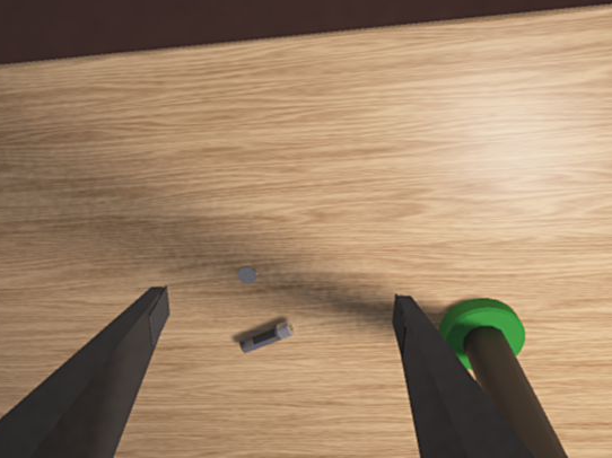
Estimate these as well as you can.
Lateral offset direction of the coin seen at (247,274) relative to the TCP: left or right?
left
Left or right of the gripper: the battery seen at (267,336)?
left
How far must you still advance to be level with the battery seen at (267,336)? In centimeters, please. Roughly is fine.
28
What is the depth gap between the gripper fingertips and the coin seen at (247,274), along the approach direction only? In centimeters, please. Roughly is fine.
29
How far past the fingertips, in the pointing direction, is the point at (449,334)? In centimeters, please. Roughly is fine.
27
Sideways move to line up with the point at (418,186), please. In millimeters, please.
right 118
